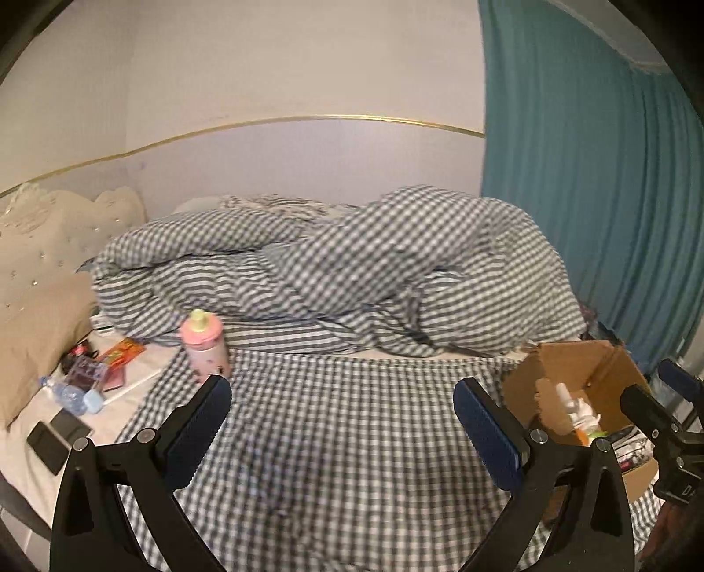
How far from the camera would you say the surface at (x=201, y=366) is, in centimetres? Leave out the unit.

46.9

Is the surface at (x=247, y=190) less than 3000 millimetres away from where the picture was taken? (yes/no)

yes

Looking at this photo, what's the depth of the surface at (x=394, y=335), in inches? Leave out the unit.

23.8

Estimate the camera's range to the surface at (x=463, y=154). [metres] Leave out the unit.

1.115

